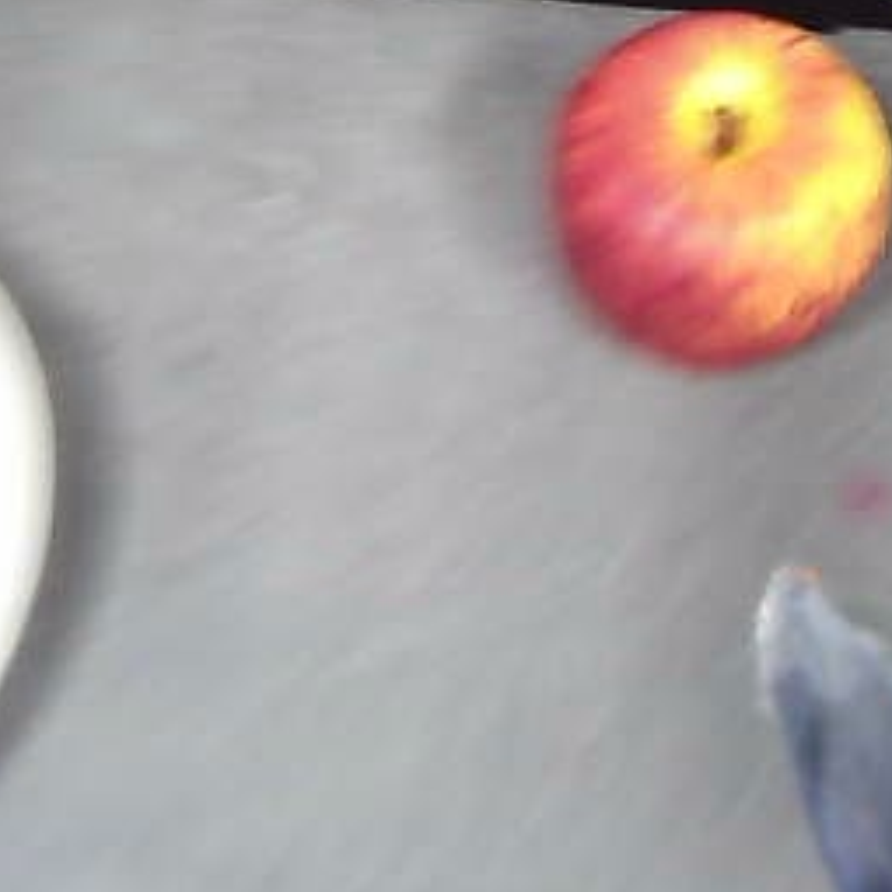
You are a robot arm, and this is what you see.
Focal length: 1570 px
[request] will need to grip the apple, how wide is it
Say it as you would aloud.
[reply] seven centimetres
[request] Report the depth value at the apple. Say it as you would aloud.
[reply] thirty-two centimetres
